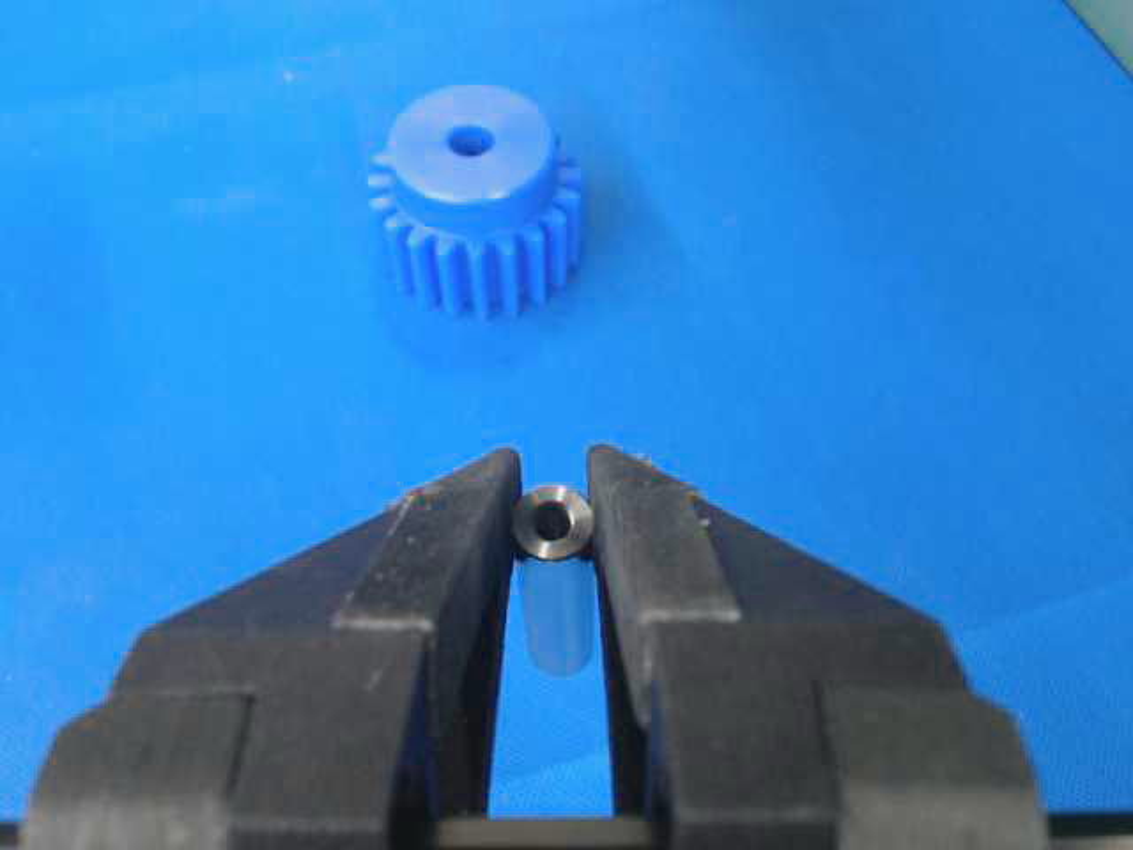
### How wide does the hand have to open to take the small gear? Reply in plain English.
Close to 6.1 cm.

### The small gear at (470, 199) from the shaft at (551, 525), distance? Reply in plain English.
That's roughly 17.7 cm.

### Order the small gear and the shaft by distance to the camera: which is closest? Reply in plain English.
The shaft is in front.

### What's the camera's distance to the blue counter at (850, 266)? Reply in plain English.
35.8 cm from the camera.

